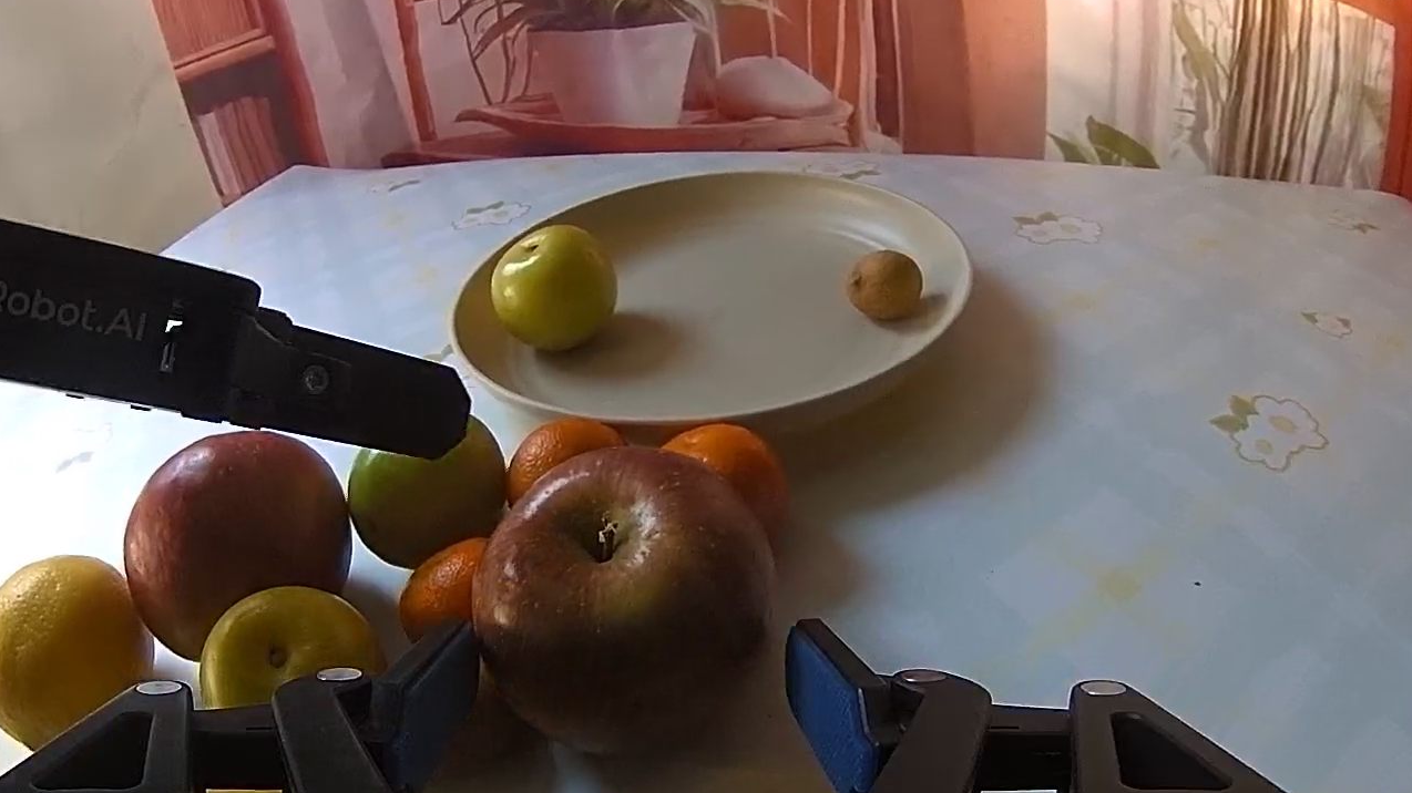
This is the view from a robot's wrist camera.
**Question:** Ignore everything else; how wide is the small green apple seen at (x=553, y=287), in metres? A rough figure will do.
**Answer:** 0.05 metres

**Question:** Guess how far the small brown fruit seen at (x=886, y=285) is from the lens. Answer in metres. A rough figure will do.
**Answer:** The camera is 0.28 metres from the small brown fruit seen at (x=886, y=285).

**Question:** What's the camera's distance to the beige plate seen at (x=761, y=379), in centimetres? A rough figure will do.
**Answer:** It's about 28 centimetres away.

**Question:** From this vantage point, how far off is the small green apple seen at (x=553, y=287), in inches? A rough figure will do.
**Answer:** Maybe 12 inches.

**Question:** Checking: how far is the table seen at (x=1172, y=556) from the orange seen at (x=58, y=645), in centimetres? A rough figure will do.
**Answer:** Around 30 centimetres.

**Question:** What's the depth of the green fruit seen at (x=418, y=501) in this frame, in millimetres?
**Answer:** It's 214 millimetres away.

